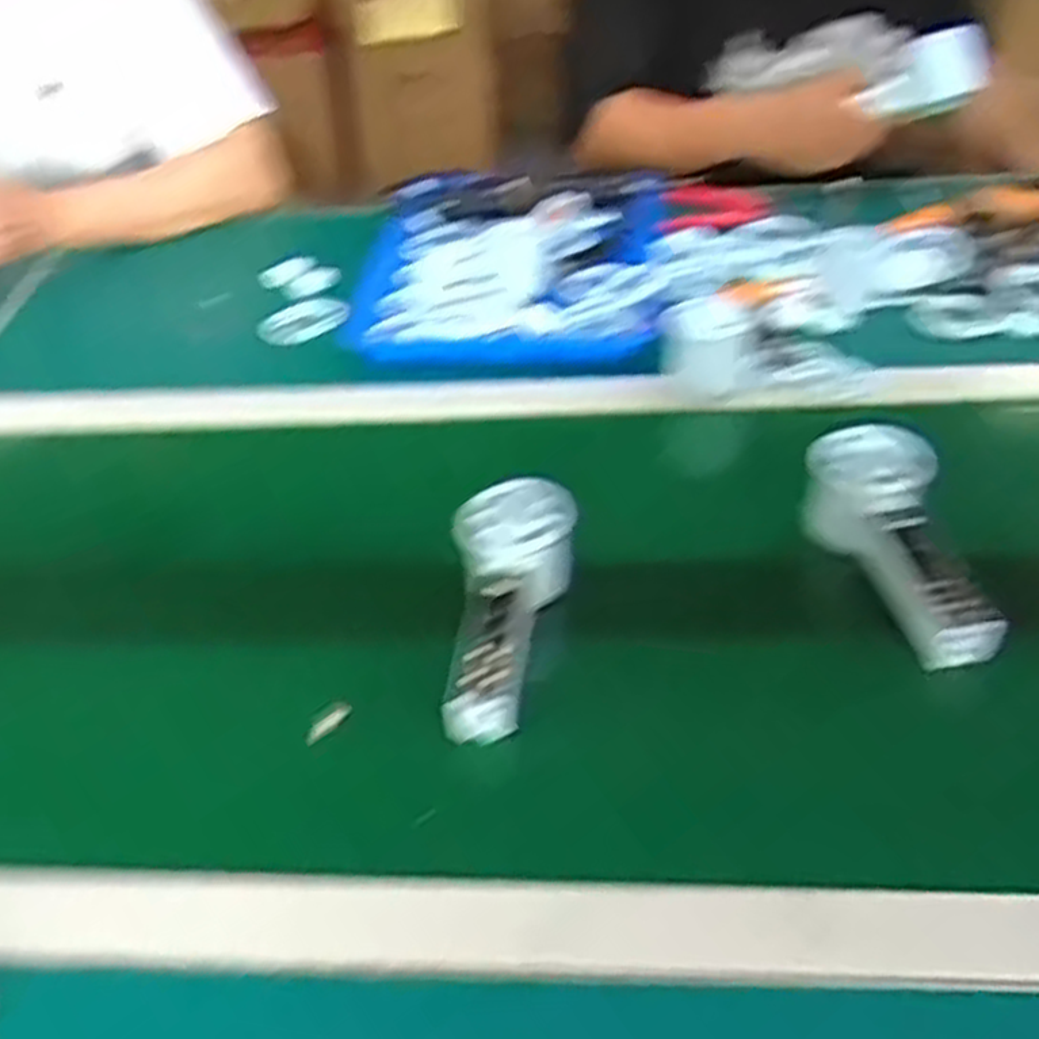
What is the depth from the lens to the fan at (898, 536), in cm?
63.0
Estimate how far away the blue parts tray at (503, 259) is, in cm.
96.5
